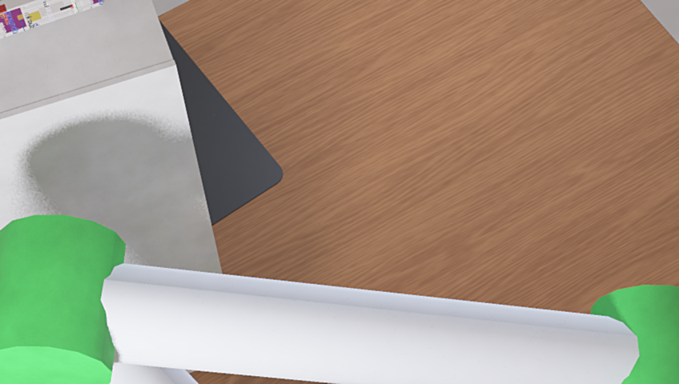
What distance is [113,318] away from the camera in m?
1.220

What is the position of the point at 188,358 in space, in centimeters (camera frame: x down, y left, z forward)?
(13.5, 12.3, 124.7)

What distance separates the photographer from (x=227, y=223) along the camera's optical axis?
6.432ft

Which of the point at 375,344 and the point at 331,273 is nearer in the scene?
the point at 375,344

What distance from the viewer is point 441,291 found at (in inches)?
75.05

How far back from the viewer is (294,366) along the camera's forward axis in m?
1.266

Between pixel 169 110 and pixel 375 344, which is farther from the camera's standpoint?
pixel 169 110

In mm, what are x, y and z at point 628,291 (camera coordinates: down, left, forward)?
(88, -257, 1359)

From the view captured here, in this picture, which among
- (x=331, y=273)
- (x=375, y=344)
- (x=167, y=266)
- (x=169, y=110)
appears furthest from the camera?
(x=331, y=273)

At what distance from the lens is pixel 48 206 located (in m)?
1.425

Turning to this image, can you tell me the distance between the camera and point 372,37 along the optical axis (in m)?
2.091

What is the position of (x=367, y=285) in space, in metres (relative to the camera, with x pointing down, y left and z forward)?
(0.116, -0.035, 1.913)

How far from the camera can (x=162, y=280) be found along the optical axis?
1.245 metres

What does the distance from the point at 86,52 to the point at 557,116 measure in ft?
2.857

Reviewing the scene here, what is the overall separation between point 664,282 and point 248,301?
80.9 centimetres

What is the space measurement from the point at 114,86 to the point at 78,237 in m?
0.147

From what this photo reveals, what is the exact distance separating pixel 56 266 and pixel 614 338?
0.482 meters

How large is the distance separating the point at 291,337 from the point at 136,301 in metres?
0.130

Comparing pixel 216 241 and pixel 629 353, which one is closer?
pixel 629 353

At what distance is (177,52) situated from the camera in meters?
2.086

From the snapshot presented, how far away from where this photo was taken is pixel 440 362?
1.286 meters

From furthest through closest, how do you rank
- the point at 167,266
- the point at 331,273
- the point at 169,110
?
the point at 331,273 > the point at 167,266 > the point at 169,110

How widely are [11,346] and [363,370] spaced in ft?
0.952
